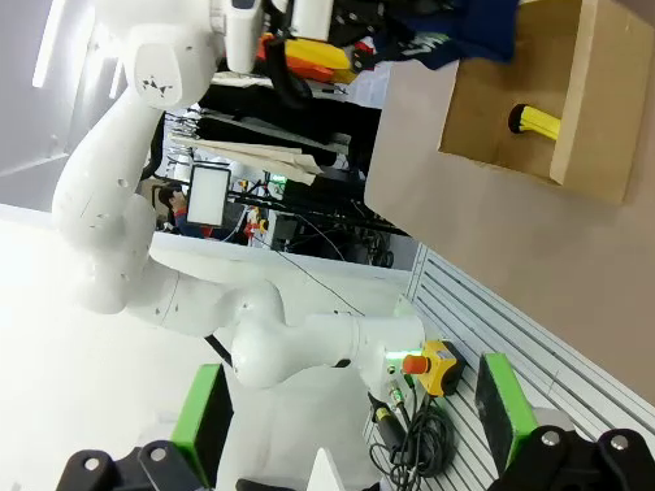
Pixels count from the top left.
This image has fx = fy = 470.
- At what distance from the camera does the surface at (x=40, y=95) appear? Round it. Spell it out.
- Two hundred eighty-four centimetres
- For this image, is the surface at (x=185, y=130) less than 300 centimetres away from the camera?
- Yes
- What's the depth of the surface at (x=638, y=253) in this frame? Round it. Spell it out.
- Thirty-five centimetres
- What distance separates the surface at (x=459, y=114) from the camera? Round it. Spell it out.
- Fifty-six centimetres
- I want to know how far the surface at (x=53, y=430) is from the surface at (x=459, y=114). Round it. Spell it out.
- Two hundred twenty-three centimetres
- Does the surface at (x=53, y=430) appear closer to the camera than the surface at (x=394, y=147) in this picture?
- No
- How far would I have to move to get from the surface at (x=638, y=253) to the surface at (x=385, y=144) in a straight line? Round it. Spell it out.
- Sixty-eight centimetres
